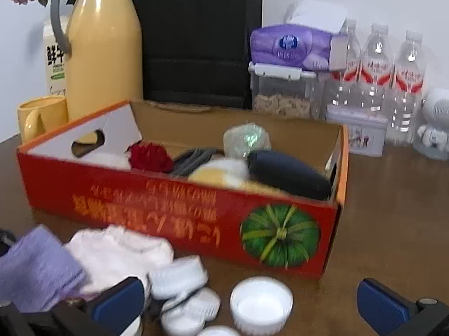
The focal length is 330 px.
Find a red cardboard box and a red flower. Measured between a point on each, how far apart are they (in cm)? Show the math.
Red cardboard box: at (284, 231), depth: about 23.8 cm
Red flower: at (144, 156), depth: about 33.9 cm
Gap in the image plane: about 15.6 cm
Depth gap = 33.9 - 23.8 = 10.1 cm
Total distance = sqrt(gap in the image plane^2 + depth gap^2) = sqrt(15.6^2 + 10.1^2) = 18.6 cm
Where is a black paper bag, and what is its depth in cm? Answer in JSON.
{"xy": [198, 7], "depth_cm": 50.0}
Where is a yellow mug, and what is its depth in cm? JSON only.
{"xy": [43, 114], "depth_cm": 45.6}
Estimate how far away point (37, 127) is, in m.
0.434
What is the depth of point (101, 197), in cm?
27.4
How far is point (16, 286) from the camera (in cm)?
19.2
